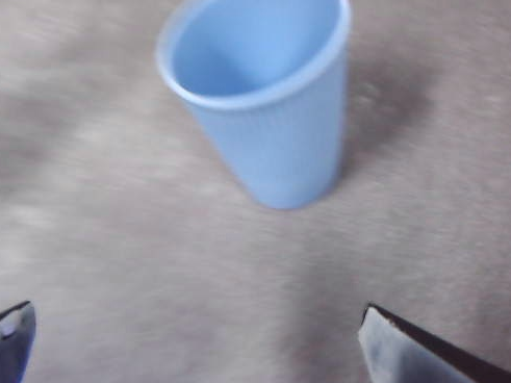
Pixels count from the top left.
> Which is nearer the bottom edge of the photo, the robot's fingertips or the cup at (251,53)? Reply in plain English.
The robot's fingertips are nearer the bottom of the photo than the cup at (251,53).
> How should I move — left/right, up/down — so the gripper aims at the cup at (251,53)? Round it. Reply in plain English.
0.03m right and 0.07m up.
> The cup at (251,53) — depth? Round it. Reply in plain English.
Estimated at 0.25m.
